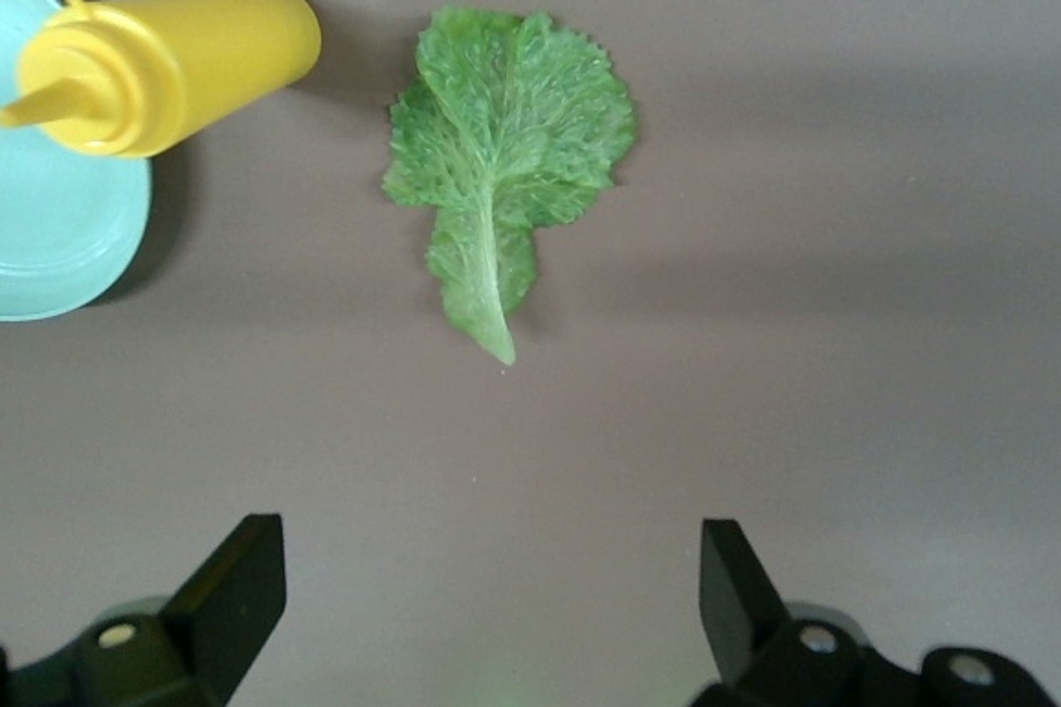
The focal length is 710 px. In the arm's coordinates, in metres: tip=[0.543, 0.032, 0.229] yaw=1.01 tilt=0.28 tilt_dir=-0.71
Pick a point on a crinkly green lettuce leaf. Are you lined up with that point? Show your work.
Crinkly green lettuce leaf: at (505, 155)
Going straight down, the gripper lands at: (538, 220)
Gap right in the picture ~ -0.015 m
Gap up in the picture ~ 0.040 m
Picture right, in the arm's axes = (cos(yaw), sin(yaw)) = (cos(1.01), sin(1.01)) = (0.532, 0.847)
Picture up, in the arm's axes = (-sin(yaw), cos(yaw)) = (-0.847, 0.532)
Move = gap right * picture right + gap up * picture up = -0.015 * (0.532, 0.847) + 0.040 * (-0.847, 0.532) = (-0.042, 0.009) m
Target = tip + move = (0.543, 0.032) + (-0.042, 0.009) = (0.501, 0.041) m
Distance to move = sqrt((-0.042)**2 + 0.009**2) = 0.043 m
Lined up (within 0.02 m)? 0.043 >= 0.02, so no
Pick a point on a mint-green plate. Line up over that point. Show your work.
Mint-green plate: at (28, 228)
Going straight down, the gripper lands at: (538, 220)
Gap right in the picture ~ -0.278 m
Gap up in the picture ~ -0.002 m
Picture right, in the arm's axes = (cos(yaw), sin(yaw)) = (cos(1.01), sin(1.01)) = (0.532, 0.847)
Picture up, in the arm's axes = (-sin(yaw), cos(yaw)) = (-0.847, 0.532)
Move = gap right * picture right + gap up * picture up = -0.278 * (0.532, 0.847) + (-0.002) * (-0.847, 0.532) = (-0.146, -0.237) m
Target = tip + move = (0.543, 0.032) + (-0.146, -0.237) = (0.397, -0.205) m
Distance to move = sqrt((-0.146)**2 + (-0.237)**2) = 0.278 m
Lined up to begin with (within 0.02 m)? 0.278 >= 0.02, so no
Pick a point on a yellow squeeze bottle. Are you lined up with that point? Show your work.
Yellow squeeze bottle: at (166, 68)
Going straight down, the gripper lands at: (538, 220)
Gap right in the picture ~ -0.107 m
Gap up in the picture ~ 0.095 m
Picture right, in the arm's axes = (cos(yaw), sin(yaw)) = (cos(1.01), sin(1.01)) = (0.532, 0.847)
Picture up, in the arm's axes = (-sin(yaw), cos(yaw)) = (-0.847, 0.532)
Move = gap right * picture right + gap up * picture up = -0.107 * (0.532, 0.847) + 0.095 * (-0.847, 0.532) = (-0.137, -0.040) m
Target = tip + move = (0.543, 0.032) + (-0.137, -0.040) = (0.406, -0.008) m
Distance to move = sqrt((-0.137)**2 + (-0.040)**2) = 0.143 m
Lined up (within 0.02 m)? 0.143 >= 0.02, so no
